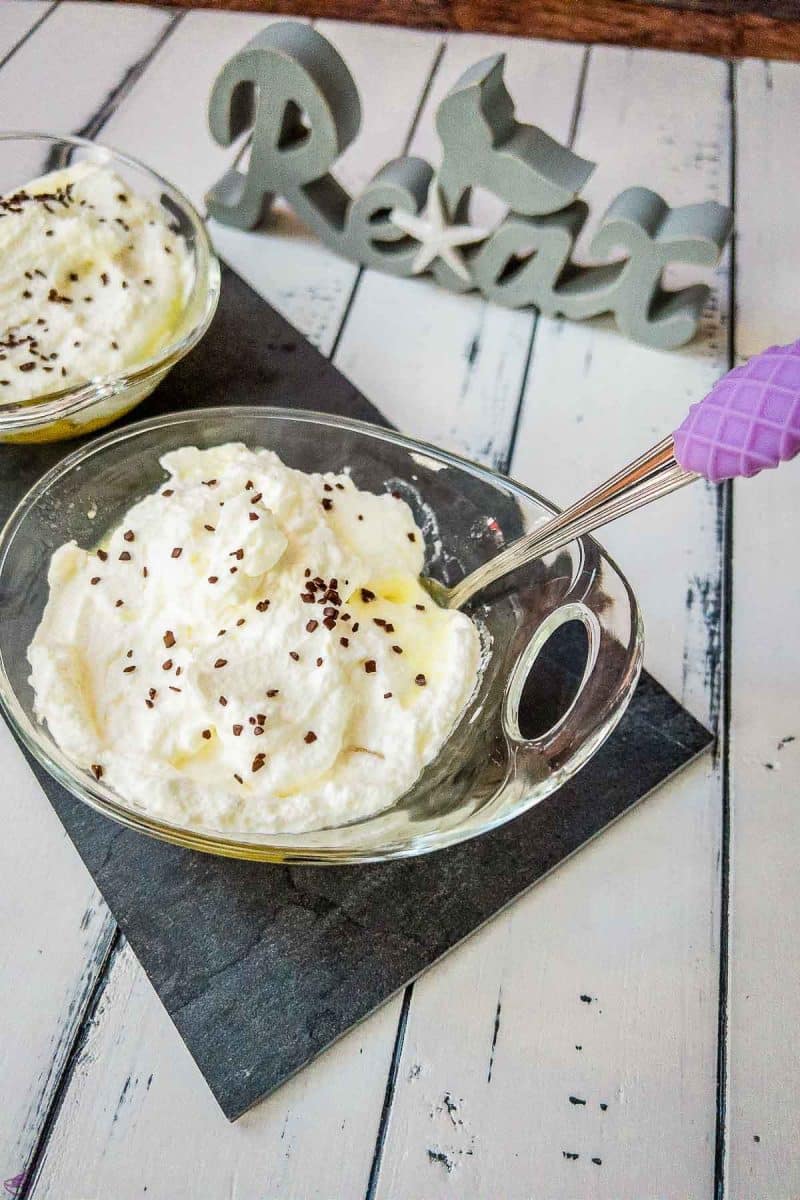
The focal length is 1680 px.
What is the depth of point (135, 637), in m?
0.358
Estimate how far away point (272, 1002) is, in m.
0.344
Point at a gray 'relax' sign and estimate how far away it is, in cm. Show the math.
Position in the image: (438, 204)
Edges: (211, 100), (708, 290)
Span in pixels = √((708 - 211)² + (290 - 100)²) = 532 px
Real span ≈ 14.7 cm
Distance from the camera = focal length × real span / span in pixels = 1680 × 14.7 / 532 = 46.4 cm
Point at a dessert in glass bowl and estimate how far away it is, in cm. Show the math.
Position in the image: (252, 648)
Edges: (36, 637), (479, 662)
Span in pixels = √((479 - 36)² + (662 - 637)²) = 444 px
Real span ≈ 9.3 cm
Distance from the camera = focal length × real span / span in pixels = 1680 × 9.3 / 444 = 35.2 cm
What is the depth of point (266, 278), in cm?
48.6
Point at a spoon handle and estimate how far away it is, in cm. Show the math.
Position in the image: (584, 516)
Edges: (447, 598), (675, 461)
Span in pixels = √((675 - 447)² + (598 - 461)²) = 266 px
Real span ≈ 5.5 cm
Distance from the camera = focal length × real span / span in pixels = 1680 × 5.5 / 266 = 34.7 cm
